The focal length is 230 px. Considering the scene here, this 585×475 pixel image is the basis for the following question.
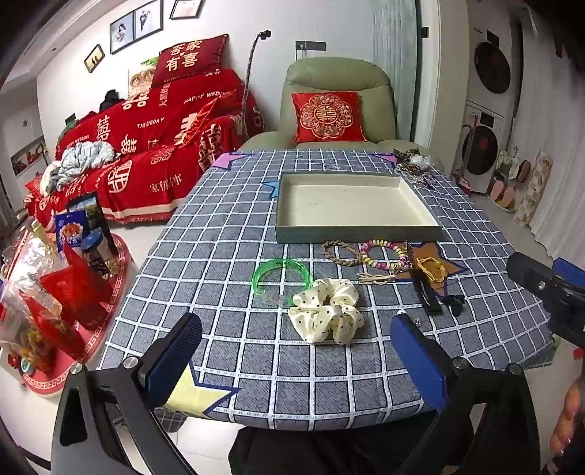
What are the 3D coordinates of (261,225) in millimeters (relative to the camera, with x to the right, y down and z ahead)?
(-59, -43, 395)

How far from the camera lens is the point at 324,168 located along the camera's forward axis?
581mm

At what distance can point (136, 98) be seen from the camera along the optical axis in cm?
126.9

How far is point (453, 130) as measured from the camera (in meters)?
1.073

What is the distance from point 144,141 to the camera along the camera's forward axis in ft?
4.673

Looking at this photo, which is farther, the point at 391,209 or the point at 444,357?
the point at 391,209

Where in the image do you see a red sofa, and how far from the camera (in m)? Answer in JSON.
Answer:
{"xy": [146, 146], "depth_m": 1.432}

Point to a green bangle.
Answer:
(280,276)

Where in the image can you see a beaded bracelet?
[384, 254]

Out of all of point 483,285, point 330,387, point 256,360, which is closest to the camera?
point 330,387

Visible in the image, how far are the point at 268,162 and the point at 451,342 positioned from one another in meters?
0.630

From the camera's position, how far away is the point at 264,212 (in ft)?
1.407

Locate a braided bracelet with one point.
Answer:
(342, 252)

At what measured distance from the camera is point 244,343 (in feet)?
0.768

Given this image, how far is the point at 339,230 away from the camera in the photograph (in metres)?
0.337

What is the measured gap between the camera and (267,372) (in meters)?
0.208

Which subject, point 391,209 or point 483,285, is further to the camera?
point 391,209

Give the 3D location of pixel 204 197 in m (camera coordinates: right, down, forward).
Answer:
(-0.210, -0.121, 0.483)

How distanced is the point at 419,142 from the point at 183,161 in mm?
1522

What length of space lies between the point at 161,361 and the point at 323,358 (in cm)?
18.9

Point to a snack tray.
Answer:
(73, 292)

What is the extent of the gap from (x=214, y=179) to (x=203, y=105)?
1.294 meters

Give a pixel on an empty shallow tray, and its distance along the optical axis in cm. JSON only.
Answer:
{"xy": [351, 232], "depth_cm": 33.9}
